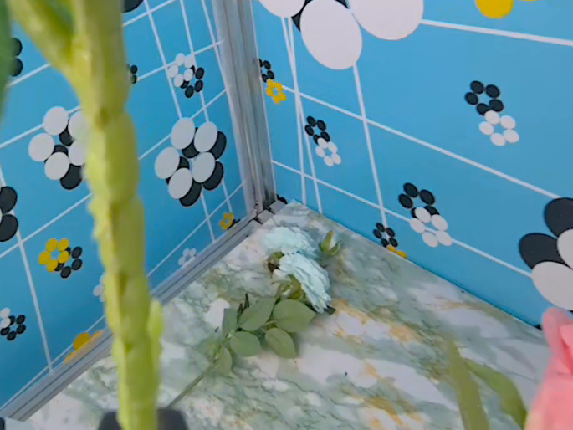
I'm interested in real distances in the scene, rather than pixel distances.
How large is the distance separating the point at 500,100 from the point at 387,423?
0.338 m

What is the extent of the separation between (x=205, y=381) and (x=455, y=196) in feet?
1.185

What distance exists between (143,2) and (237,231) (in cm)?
43.5

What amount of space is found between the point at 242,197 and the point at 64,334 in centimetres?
37.6

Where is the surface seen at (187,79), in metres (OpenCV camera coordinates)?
(-0.144, -0.188, 0.813)

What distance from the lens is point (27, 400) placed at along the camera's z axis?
28.27 inches

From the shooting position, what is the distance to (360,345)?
0.768 metres

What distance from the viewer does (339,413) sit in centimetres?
70.3

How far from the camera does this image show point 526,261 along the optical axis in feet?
2.396

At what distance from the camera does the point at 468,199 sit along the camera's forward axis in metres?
0.732

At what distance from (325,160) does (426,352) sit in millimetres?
260

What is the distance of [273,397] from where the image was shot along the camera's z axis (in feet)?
2.340

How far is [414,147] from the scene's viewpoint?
2.434 feet

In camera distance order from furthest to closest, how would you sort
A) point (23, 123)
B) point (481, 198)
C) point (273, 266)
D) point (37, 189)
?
point (273, 266) → point (481, 198) → point (37, 189) → point (23, 123)

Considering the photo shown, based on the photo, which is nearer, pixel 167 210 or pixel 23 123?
pixel 23 123

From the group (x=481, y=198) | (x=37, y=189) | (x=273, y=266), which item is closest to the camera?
(x=37, y=189)

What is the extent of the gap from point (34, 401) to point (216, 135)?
1.487 ft

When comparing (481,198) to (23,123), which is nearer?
(23,123)

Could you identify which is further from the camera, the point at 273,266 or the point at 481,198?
the point at 273,266

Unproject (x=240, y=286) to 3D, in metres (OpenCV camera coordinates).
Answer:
(-0.071, 0.092, 0.838)

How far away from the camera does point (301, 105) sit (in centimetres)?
83.0

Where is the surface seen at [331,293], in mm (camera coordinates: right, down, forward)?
(49, 92, 824)

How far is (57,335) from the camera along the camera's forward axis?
786 mm
